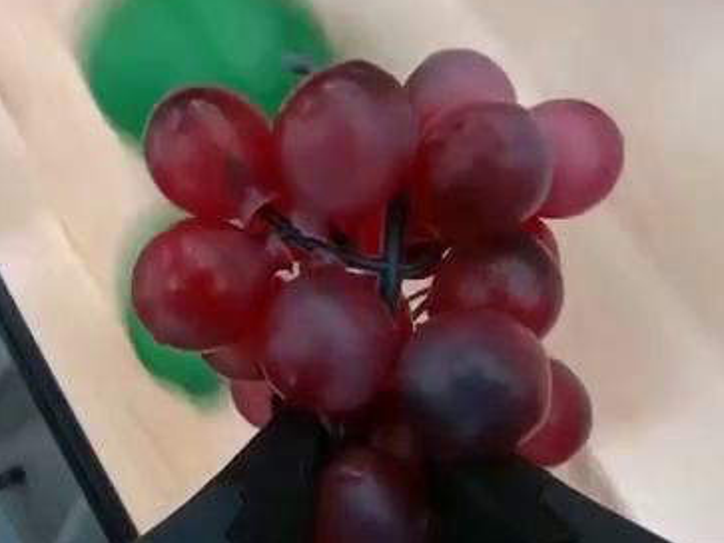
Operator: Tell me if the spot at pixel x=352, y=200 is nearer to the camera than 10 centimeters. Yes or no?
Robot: yes
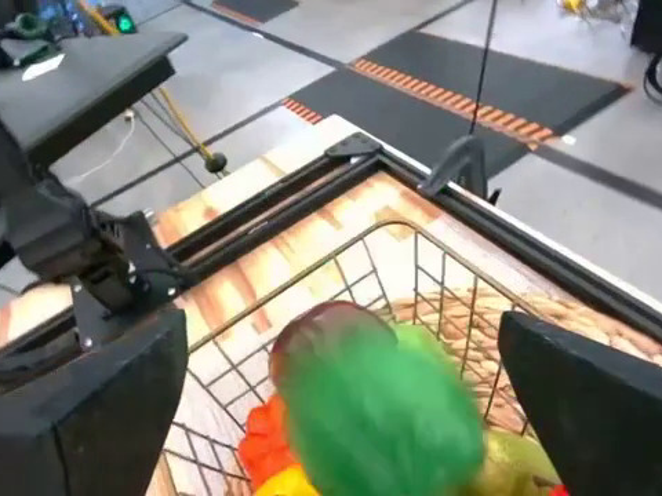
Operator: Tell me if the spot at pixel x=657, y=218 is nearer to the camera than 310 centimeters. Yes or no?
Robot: yes
